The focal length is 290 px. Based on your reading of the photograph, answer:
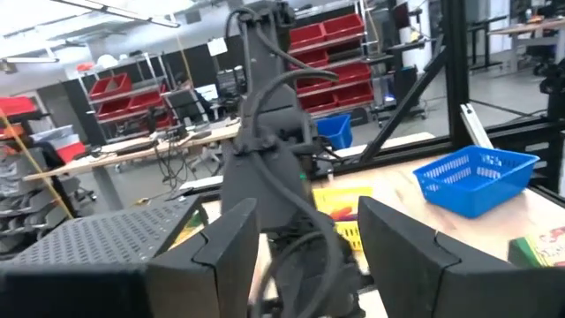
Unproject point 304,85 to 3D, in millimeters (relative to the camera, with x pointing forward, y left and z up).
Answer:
(4295, -290, 1149)

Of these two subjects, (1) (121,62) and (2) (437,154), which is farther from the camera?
(1) (121,62)

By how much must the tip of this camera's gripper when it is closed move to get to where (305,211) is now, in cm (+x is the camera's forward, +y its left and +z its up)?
(8.8, -0.4, -1.5)

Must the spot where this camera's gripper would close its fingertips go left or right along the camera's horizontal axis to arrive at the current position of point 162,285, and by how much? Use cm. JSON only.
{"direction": "left", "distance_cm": 2.7}

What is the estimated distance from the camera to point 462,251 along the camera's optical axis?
0.064m

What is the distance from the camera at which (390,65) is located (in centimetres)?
388.9

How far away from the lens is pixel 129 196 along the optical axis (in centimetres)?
321.7

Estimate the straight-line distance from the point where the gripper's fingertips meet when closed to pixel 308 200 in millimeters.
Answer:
94

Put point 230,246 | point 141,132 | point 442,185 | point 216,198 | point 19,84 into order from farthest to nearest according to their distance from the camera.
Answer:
point 19,84 > point 141,132 > point 216,198 > point 442,185 > point 230,246

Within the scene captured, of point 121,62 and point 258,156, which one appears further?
point 121,62

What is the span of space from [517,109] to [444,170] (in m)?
3.249

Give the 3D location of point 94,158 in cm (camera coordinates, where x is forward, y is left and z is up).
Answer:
(218.0, 146.1, 2.5)

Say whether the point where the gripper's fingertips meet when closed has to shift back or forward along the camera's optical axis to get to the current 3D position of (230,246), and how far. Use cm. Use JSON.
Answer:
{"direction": "back", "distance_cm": 4.0}

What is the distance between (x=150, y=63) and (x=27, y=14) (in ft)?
5.773

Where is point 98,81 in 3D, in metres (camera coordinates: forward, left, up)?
(4.380, 2.885, 1.238)

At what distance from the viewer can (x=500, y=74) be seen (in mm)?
4347

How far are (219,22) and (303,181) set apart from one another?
4899mm

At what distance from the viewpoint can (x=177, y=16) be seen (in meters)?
4.410

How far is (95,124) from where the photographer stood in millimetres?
4591

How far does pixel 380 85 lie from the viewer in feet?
13.075

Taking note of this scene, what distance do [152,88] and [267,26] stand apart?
4.387 metres

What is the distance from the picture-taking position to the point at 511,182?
431 mm

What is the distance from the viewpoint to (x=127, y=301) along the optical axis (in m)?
0.036

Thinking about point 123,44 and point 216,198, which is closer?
point 216,198

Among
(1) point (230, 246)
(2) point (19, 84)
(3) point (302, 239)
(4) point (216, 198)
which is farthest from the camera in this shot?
(2) point (19, 84)

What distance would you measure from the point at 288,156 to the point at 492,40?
588.0cm

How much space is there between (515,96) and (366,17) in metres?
2.039
